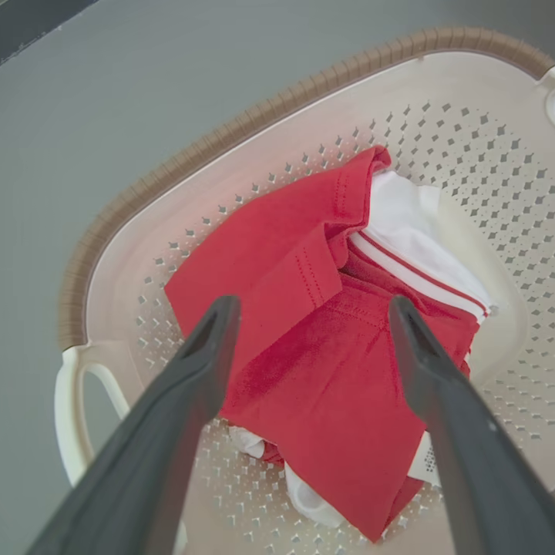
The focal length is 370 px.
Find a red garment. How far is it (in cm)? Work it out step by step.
Location: (314, 390)
Edges: (259, 198), (415, 492)
Span in the image = √((415 − 259)² + (492 − 198)²) = 333 px
Real span ≈ 19.3 cm
Distance from the camera = focal length × real span ÷ span in the image = 370 × 19.3 ÷ 333 = 21.4 cm
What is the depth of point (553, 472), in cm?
17.0
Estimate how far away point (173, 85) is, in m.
0.35
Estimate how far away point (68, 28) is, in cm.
36.7
